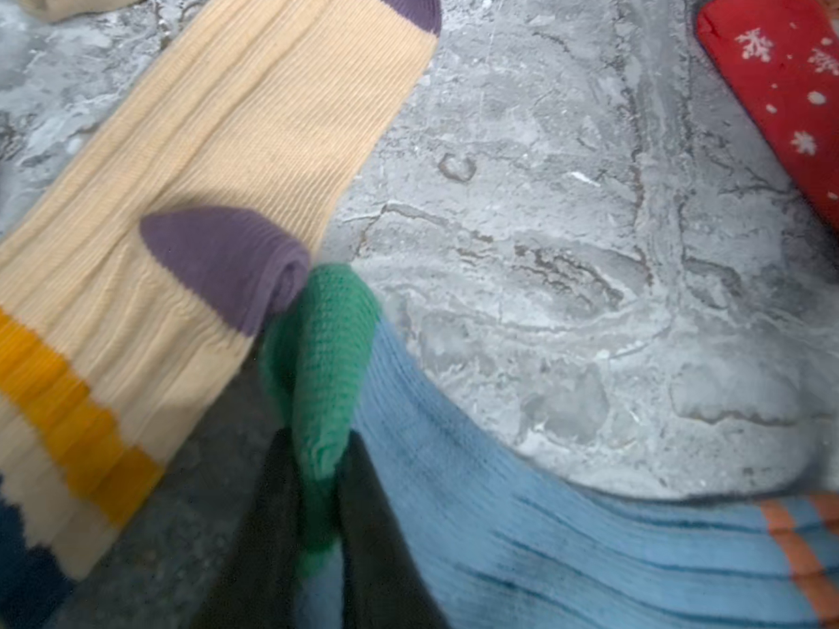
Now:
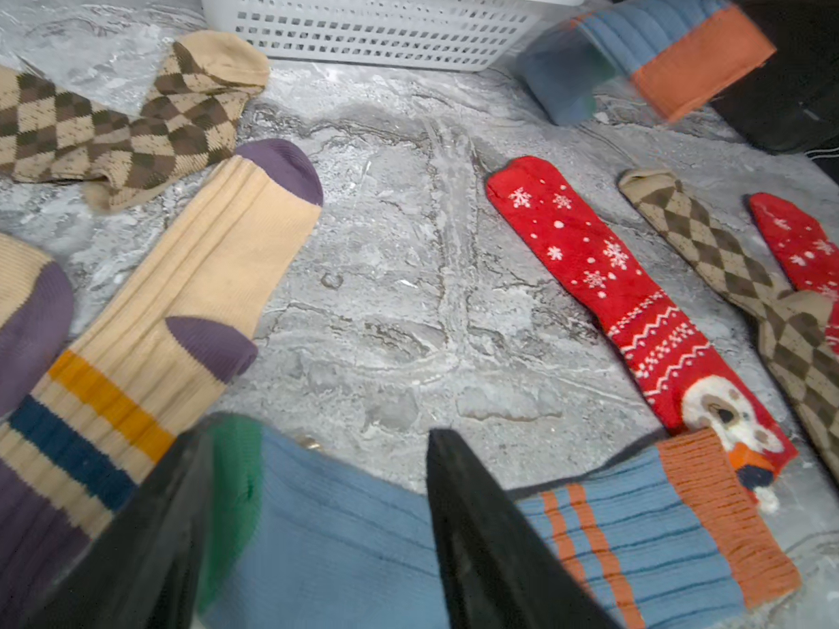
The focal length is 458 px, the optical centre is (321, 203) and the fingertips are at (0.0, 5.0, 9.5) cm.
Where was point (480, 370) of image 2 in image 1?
[706, 335]
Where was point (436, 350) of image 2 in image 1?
[634, 298]
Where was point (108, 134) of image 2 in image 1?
out of view
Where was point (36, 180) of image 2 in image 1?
out of view
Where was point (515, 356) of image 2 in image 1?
[760, 311]
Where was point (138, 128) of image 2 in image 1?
out of view
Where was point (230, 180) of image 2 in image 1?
out of view
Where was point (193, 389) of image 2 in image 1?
[187, 351]
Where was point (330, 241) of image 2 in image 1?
[453, 98]
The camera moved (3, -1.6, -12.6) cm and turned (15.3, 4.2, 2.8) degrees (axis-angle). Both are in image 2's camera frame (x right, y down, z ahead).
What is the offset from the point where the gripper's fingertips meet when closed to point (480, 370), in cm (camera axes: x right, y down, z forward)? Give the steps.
Match in image 1: (706, 335)
Lens distortion: small
With the camera's turn undone = (706, 335) rotated by (-15.3, -4.2, -2.8) degrees = (700, 448)
Shift in x = 700 − 480 = 220 px
Pixels from centre = 700 − 321 = 379 px
Depth = (focal length × move right − pixels from centre × move ahead) / shift = (458 × 3 − 379 × (-12.6)) / 220 = (1374 − (-4775.4)) / 220 = 6149.4 / 220 = 28.0 cm
Right of the camera ≈ 9.8 cm
Down from the camera ≈ 9.6 cm
From the fingertips = (right, down, depth) − fingertips = (9.8, 9.6, 28.0) − (0.0, 5.0, 9.5) = (9.8, 4.6, 18.5) cm
Between the fingers? no
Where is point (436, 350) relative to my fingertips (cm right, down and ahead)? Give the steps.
Match in image 1: (634, 298)
Lens distortion: small
With the camera's turn undone = (634, 298) rotated by (-15.3, -4.2, -2.8) degrees = (620, 412)
Shift in x = 620 − 436 = 184 px
Pixels from centre = 620 − 321 = 299 px
Depth = (focal length × move right − pixels from centre × move ahead) / shift = (458 × 3 − 299 × (-12.6)) / 184 = (1374 − (-3767.4)) / 184 = 5141.4 / 184 = 27.9 cm
Right of the camera ≈ 7.0 cm
Down from the camera ≈ 8.4 cm
From the fingertips = (right, down, depth) − fingertips = (7.0, 8.4, 27.9) − (0.0, 5.0, 9.5) = (7.0, 3.4, 18.4) cm
Between the fingers? no
